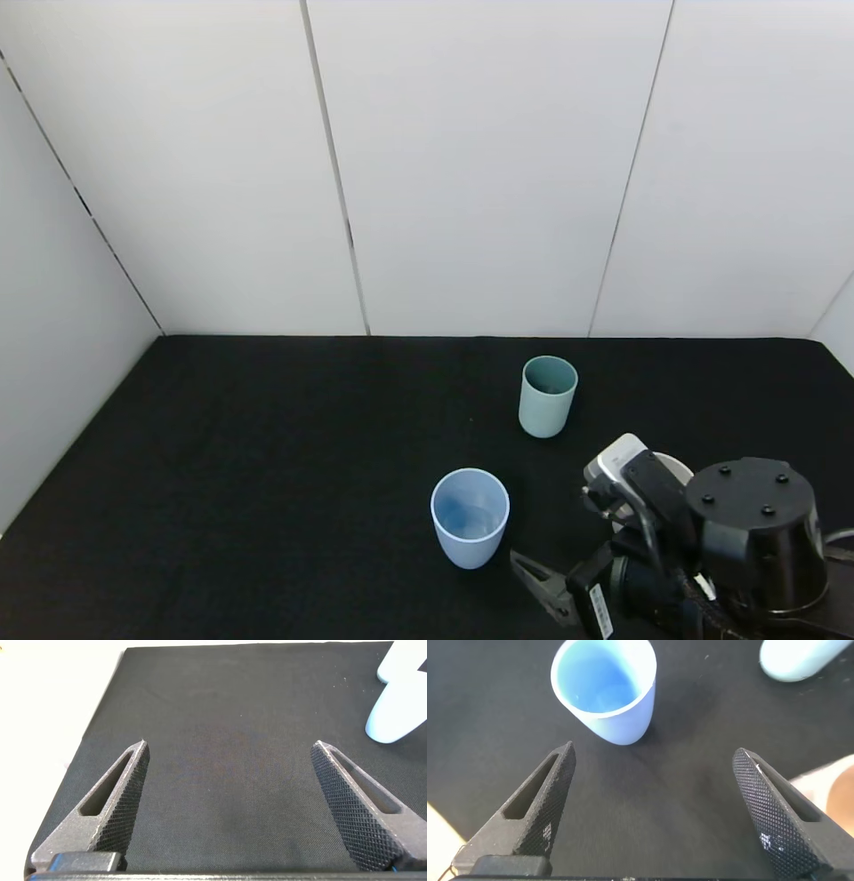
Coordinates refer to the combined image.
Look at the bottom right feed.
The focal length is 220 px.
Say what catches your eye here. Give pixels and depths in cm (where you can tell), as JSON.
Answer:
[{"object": "blue cup", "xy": [605, 689], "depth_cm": 22.7}, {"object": "cream cup", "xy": [840, 785]}, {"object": "teal cup", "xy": [800, 656], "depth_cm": 20.3}]

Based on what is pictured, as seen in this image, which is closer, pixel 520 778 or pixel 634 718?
pixel 634 718

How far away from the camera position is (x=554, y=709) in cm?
27.0

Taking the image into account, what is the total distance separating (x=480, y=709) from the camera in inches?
11.18

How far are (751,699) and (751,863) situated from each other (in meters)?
0.18

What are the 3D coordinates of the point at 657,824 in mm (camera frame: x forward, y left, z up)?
(226, -19, -64)

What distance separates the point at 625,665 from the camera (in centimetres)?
19.8

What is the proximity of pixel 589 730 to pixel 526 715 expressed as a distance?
0.09 metres

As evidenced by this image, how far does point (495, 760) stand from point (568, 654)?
6.90 inches

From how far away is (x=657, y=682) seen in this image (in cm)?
26.3

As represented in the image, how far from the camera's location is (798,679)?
0.23m

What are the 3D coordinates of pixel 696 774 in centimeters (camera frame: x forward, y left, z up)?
(23.4, -6.2, -1.3)

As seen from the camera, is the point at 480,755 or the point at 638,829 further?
the point at 480,755

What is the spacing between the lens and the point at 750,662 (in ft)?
0.84

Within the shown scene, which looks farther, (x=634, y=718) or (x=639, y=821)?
(x=639, y=821)

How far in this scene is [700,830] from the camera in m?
0.22

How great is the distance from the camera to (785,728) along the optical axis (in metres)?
0.23

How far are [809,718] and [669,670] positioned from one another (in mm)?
166
